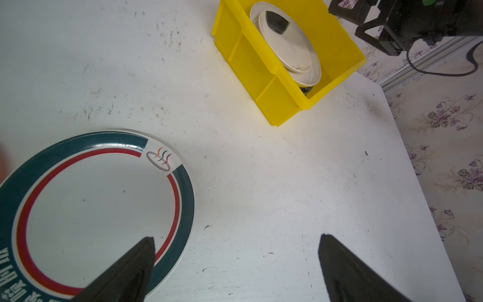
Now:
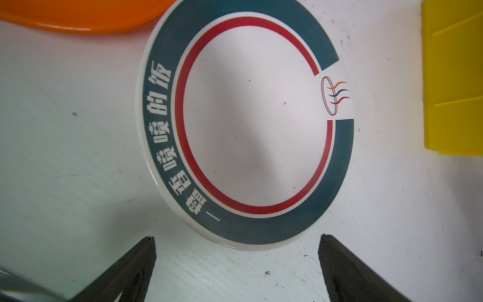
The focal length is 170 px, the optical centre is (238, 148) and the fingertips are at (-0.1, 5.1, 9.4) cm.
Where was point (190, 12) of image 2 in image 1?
[7, 196]
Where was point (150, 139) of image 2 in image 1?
out of view
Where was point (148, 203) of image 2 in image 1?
out of view
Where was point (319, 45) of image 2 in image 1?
[129, 139]
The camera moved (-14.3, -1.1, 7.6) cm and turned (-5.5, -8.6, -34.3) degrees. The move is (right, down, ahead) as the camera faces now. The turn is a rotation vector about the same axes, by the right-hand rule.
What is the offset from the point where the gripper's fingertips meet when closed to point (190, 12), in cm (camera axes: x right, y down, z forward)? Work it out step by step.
Same point in image 1: (7, 196)
Lens distortion: small
With the camera's turn undone = (7, 196) rotated by (5.5, 8.6, 34.3) degrees = (79, 63)
Shift in x = 79 - 190 = -111 px
Pixels from centre = 79 - 238 = -159 px
Depth = (focal length · move right - pixels from centre · move ahead) / shift = (170 · (-14.3) - (-159) · 7.6) / (-111) = (-2431 - (-1208.4)) / (-111) = -1222.6 / (-111) = 11.0 cm
Right of the camera ≈ -3.1 cm
Down from the camera ≈ -8.3 cm
Offset = (right, down, depth) - fingertips = (-3.1, -8.3, 11.0) - (-0.1, 5.1, 9.4) = (-3.0, -13.4, 1.6) cm
Would the fingertips close on that exact spot? no
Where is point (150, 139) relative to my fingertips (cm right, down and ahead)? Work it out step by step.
Same point in image 1: out of view, so can't triangulate
Depth ≈ 9.2 cm
Right of the camera = (x - centre x) · depth / focal length = (150 - 238) · 9.2 / 170 = -4.8 cm
Down from the camera = (y - centre y) · depth / focal length = (139 - 148) · 9.2 / 170 = -0.5 cm
Offset = (right, down, depth) - fingertips = (-4.8, -0.5, 9.2) - (-0.1, 5.1, 9.4) = (-4.7, -5.6, -0.2) cm
Would the fingertips close on that exact spot? no
